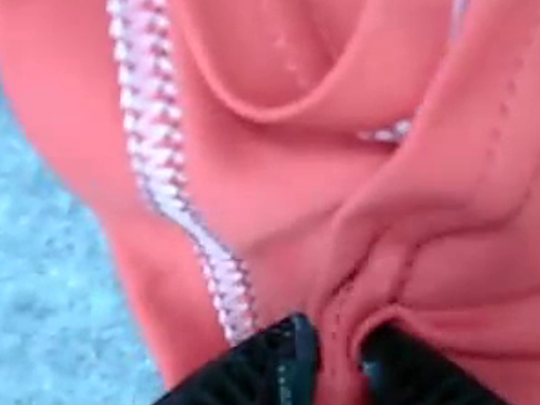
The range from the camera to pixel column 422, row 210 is 12 cm.
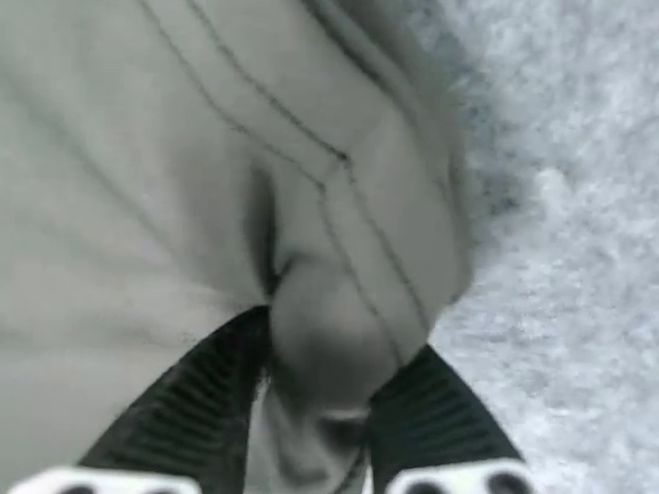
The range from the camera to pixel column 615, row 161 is 10 cm.
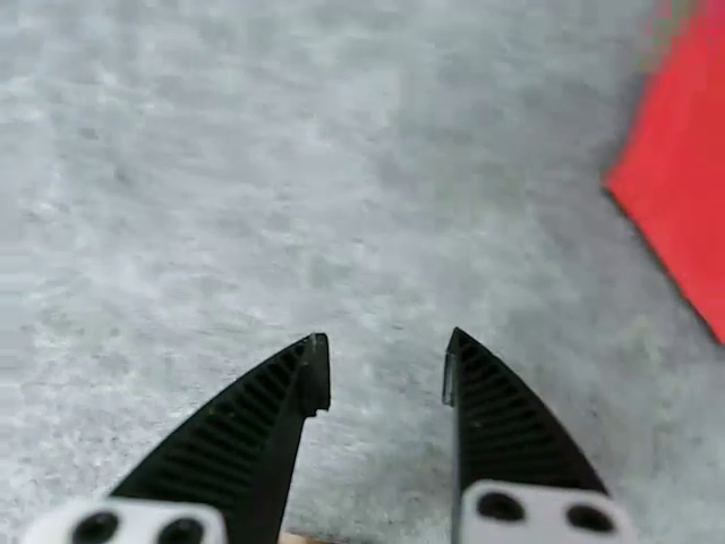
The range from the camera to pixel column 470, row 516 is 7 cm.
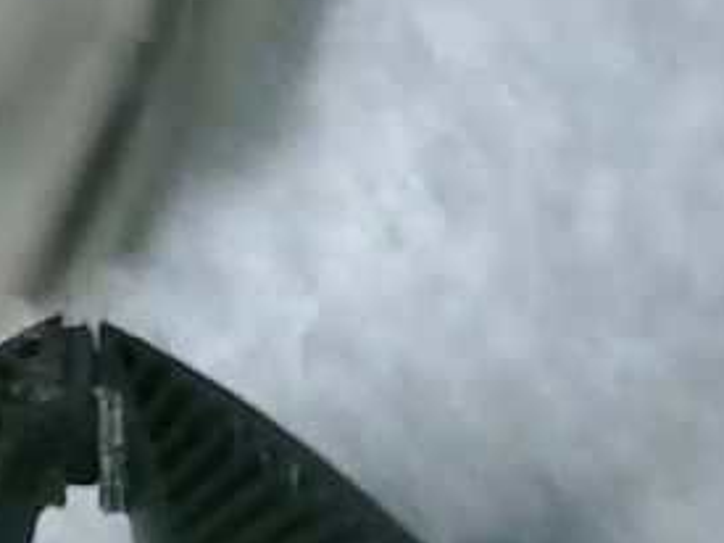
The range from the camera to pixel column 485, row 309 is 22 cm.
